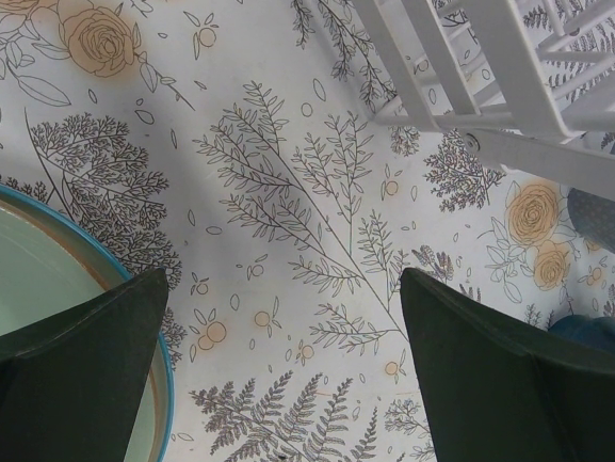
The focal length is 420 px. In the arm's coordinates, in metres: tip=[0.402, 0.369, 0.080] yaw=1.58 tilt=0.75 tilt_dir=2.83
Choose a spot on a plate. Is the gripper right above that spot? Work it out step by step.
Plate: at (21, 265)
Where the gripper would land: (248, 243)
Gap right in the image: about -0.094 m
Gap up in the image: about 0.001 m
Image right, in the arm's axes = (cos(yaw), sin(yaw)) = (cos(1.58), sin(1.58)) = (-0.009, 1.000)
Image up, in the arm's axes = (-sin(yaw), cos(yaw)) = (-1.000, -0.009)
Move = gap right * image right + gap up * image up = -0.094 * (-0.009, 1.000) + 0.001 * (-1.000, -0.009) = (0.000, -0.094) m
Target = tip + move = (0.402, 0.369) + (0.000, -0.094) = (0.402, 0.275) m
Length of the move = sqrt(0.000^2 + (-0.094)^2) = 0.094 m
Lined up (within 0.02 m)? 0.094 >= 0.02, so no
